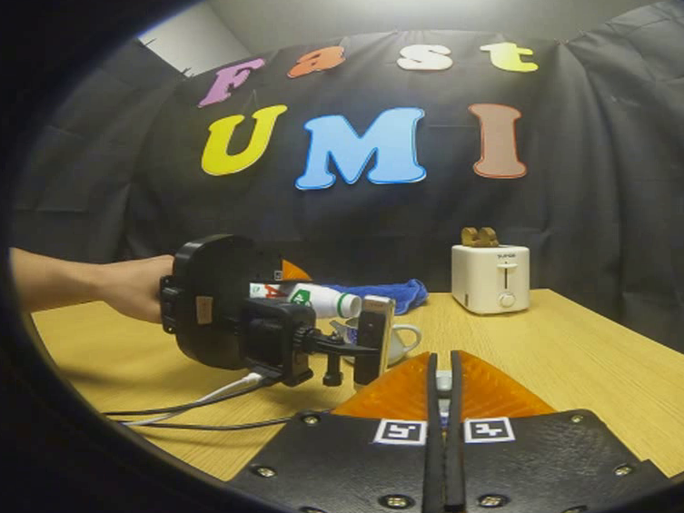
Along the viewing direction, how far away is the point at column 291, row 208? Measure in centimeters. The depth is 83.5 cm.
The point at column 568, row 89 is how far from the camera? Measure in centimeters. Around 53.2 cm.
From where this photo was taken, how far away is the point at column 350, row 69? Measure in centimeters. The depth is 81.5 cm.
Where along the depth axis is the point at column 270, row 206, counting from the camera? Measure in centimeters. It's roughly 85.6 cm from the lens.
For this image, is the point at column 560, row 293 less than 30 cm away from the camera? no
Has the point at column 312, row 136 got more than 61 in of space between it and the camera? no
